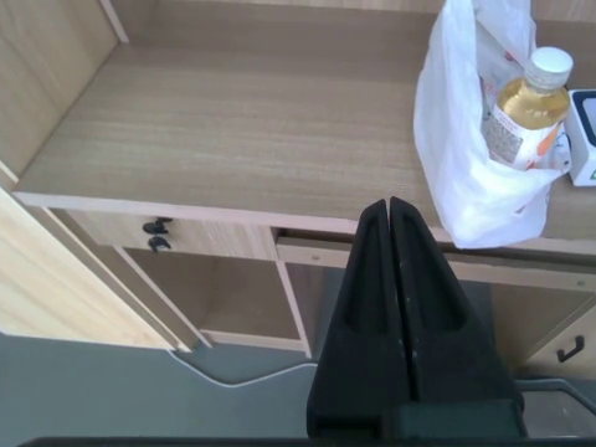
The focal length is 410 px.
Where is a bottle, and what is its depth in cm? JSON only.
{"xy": [534, 101], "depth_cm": 38.9}
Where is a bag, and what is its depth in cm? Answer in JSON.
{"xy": [489, 196], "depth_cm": 38.7}
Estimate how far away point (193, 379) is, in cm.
112.2
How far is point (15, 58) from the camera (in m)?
0.501
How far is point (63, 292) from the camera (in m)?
0.793
